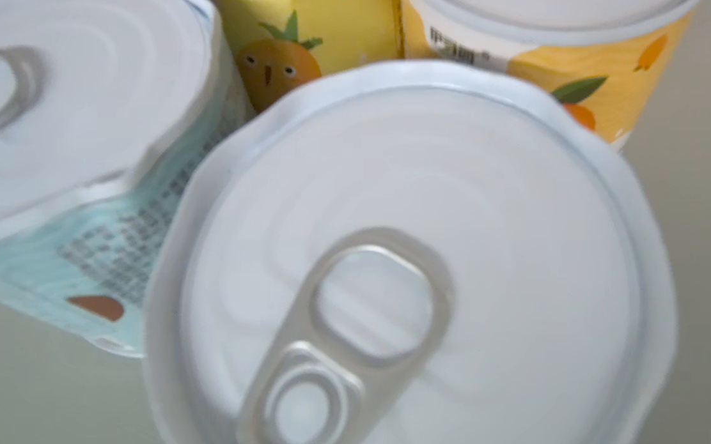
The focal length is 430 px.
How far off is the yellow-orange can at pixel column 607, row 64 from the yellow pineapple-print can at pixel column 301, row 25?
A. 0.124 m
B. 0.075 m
B.
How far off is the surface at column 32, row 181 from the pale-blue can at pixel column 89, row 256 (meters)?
0.015 m
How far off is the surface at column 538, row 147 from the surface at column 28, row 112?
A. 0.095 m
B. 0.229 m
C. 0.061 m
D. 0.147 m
A.
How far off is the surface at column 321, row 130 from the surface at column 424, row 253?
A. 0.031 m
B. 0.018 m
A.
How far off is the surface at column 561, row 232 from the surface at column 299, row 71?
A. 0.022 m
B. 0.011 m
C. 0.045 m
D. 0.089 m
D.
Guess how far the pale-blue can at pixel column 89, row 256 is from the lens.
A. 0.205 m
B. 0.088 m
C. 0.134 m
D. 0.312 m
B.
